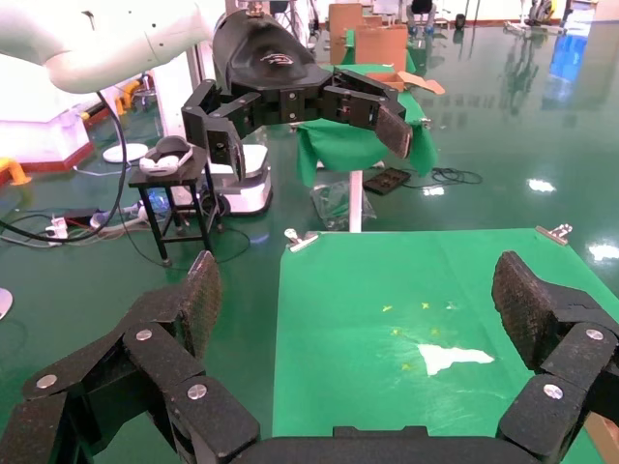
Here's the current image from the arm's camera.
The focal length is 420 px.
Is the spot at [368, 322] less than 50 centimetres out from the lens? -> no
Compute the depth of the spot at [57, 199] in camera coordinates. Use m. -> 2.40 metres
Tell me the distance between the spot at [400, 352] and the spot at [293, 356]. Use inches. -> 6 inches
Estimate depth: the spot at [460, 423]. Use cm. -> 53 centimetres
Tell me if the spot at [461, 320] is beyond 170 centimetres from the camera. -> no
